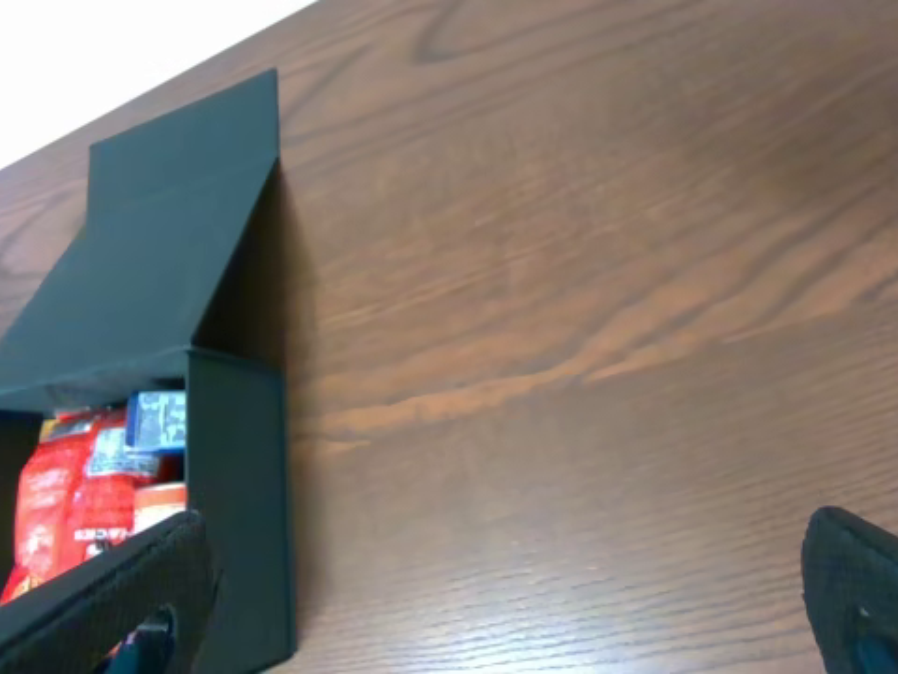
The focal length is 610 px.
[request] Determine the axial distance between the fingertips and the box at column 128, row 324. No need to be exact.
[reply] 27 centimeters
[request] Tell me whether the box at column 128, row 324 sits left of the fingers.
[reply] yes
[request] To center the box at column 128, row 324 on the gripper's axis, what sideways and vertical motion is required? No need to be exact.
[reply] left by 24 centimeters, down by 8 centimeters
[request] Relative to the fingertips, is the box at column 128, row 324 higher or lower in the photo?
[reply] higher
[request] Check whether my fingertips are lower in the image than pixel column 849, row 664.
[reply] no
